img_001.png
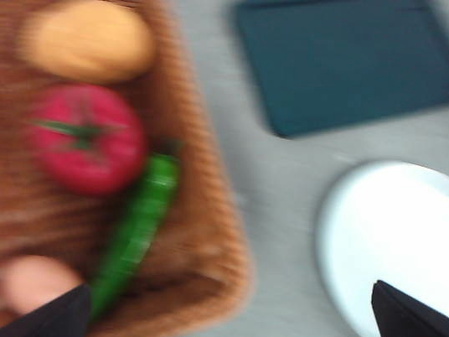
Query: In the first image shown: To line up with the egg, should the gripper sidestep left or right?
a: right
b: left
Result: b
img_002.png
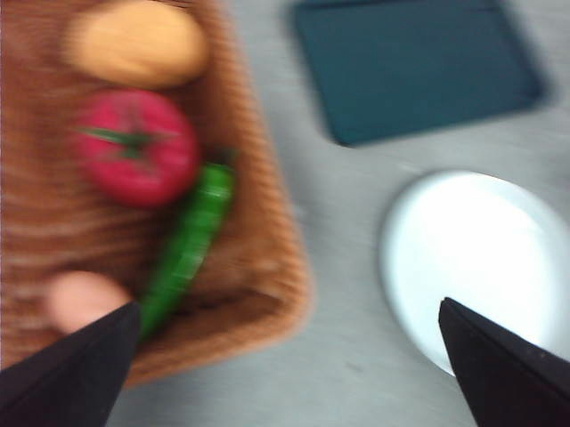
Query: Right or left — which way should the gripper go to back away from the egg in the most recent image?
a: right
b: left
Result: a
